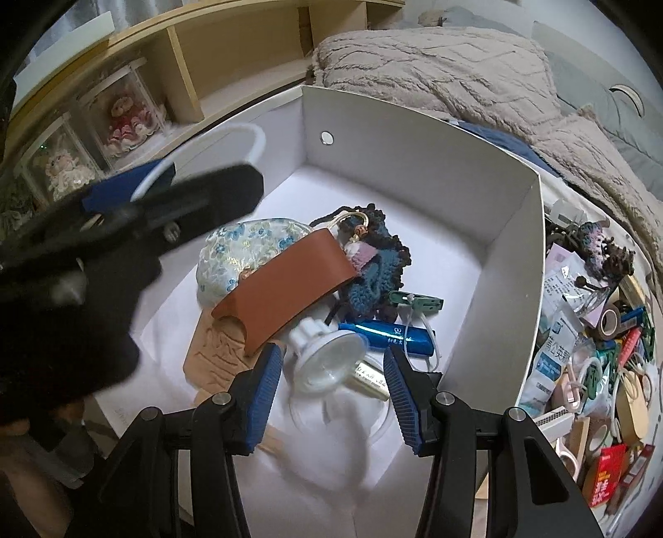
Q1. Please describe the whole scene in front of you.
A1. Your black gripper with blue-padded tips is reaching into an open white box holding a mix of small items, such as a floral pouch and a brown leather-like piece. To the right is a crowded pile of small odds and ends, with a quilted beige cover on what looks like a bed behind it. A light wooden shelf with framed doll-like figures stands at the upper left.

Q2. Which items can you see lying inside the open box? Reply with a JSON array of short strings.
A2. ["floral pouch", "brown leather-like item", "dark scrunchies", "blue cylinder", "translucent white round object", "carved tan item", "green clip-like item", "white cord"]

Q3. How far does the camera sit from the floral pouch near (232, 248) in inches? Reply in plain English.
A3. From the viewpoint of this photo, the floral pouch near (232, 248) is 8.0 inches away.

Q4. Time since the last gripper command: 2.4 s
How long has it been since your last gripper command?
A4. 2.4 s

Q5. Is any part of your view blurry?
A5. Yes, the area between the gripper tips

